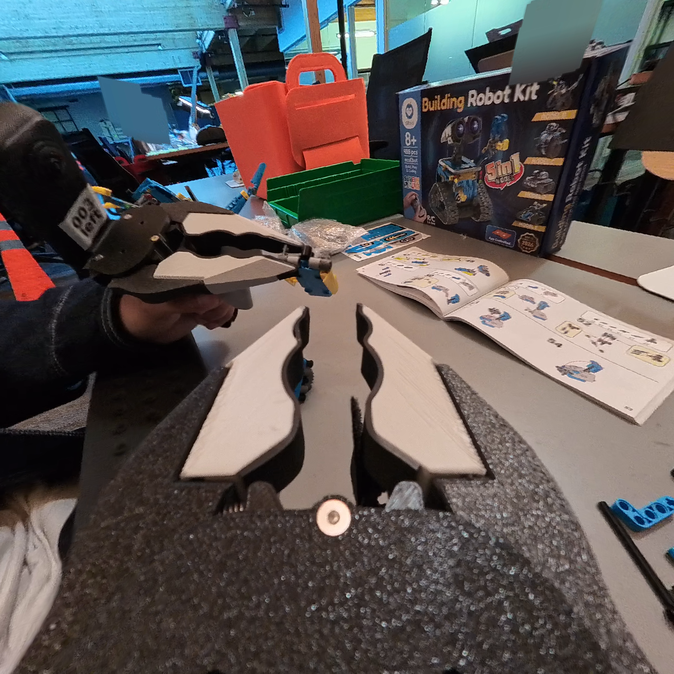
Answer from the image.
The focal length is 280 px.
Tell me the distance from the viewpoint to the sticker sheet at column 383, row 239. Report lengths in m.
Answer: About 0.567 m.
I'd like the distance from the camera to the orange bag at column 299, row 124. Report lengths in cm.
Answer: About 66.6 cm.
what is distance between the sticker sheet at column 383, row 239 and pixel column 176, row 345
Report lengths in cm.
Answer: About 42.2 cm.
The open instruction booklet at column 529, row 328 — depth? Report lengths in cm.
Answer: About 29.5 cm.
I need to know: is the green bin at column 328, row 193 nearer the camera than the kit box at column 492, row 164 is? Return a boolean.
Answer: False
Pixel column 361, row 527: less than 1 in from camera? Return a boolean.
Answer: False
